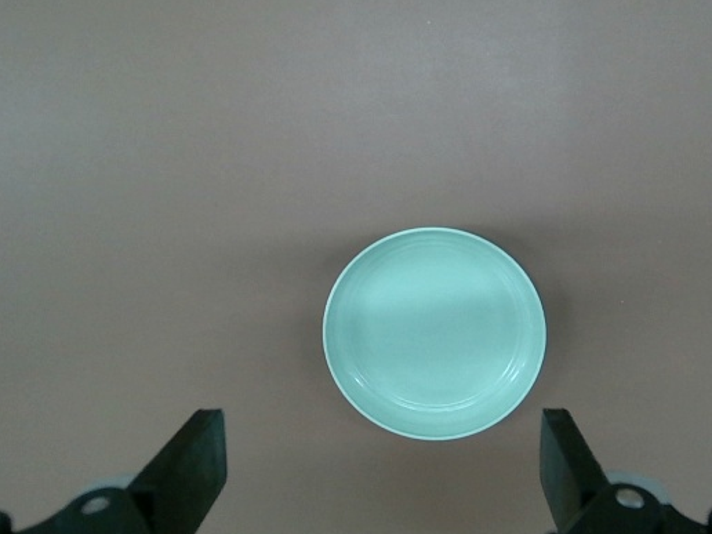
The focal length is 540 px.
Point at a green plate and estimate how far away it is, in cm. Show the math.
Location: (433, 333)
Opposite edges: (357, 256), (511, 410)
Size in the image = sqrt((511 - 357)**2 + (410 - 256)**2) = 218 px
Real size ~ 19.5 cm
Distance from the camera = focal length * real size / size in the image = 540 * 19.5 / 218 = 48.3 cm
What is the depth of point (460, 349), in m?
0.494
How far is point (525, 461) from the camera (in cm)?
51.3
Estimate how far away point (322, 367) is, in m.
0.508
